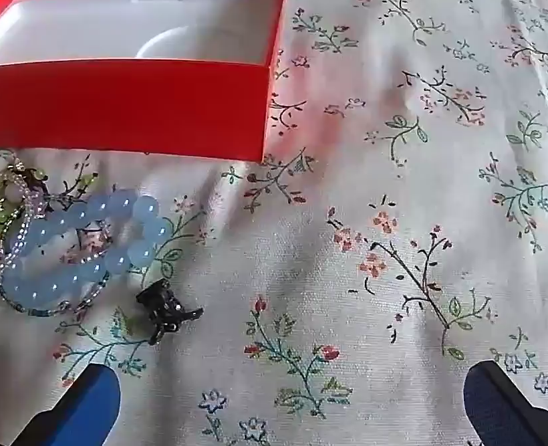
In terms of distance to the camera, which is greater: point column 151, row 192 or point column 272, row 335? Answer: point column 151, row 192
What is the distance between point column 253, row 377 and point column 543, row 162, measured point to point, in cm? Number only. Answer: 19.9
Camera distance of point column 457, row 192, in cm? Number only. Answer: 18.8
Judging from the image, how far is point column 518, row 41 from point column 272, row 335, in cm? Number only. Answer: 28.2
